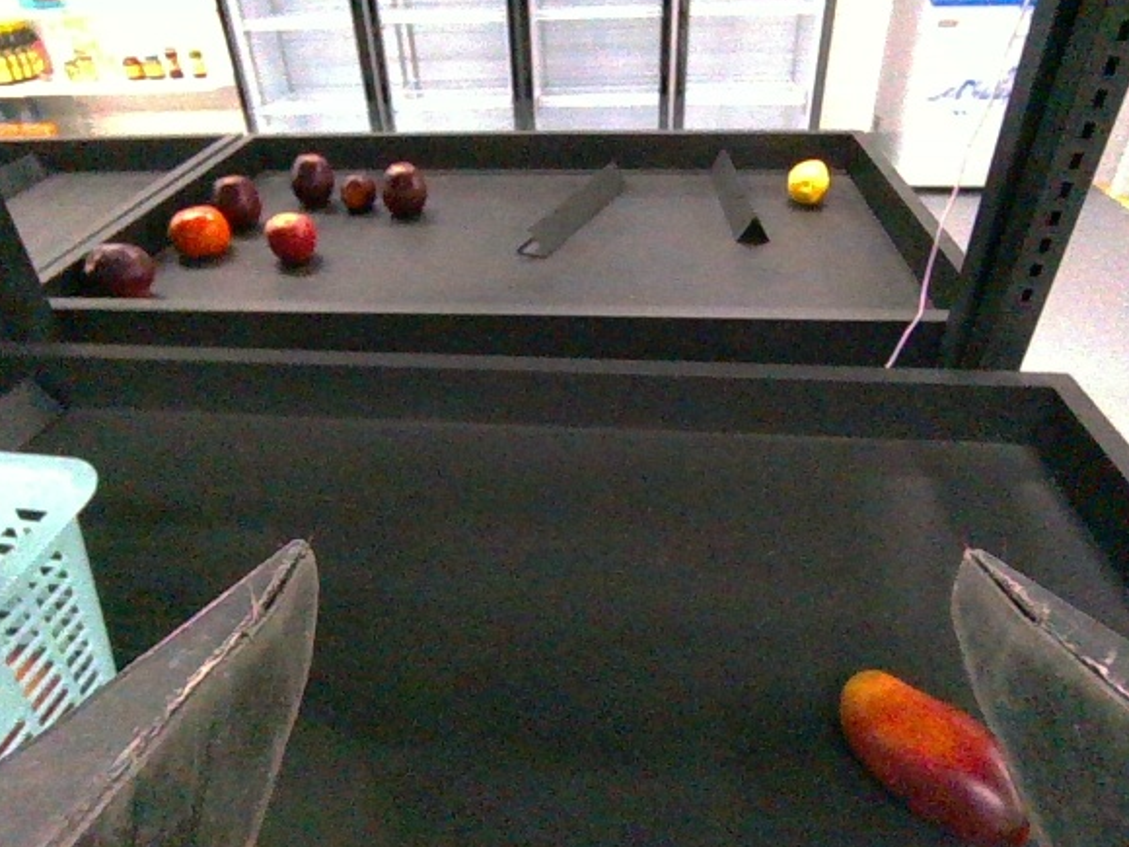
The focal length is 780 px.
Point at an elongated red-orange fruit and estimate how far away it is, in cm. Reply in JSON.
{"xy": [923, 746], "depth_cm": 47.0}
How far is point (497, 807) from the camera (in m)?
0.48
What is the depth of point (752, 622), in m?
0.60
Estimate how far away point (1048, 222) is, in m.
0.71
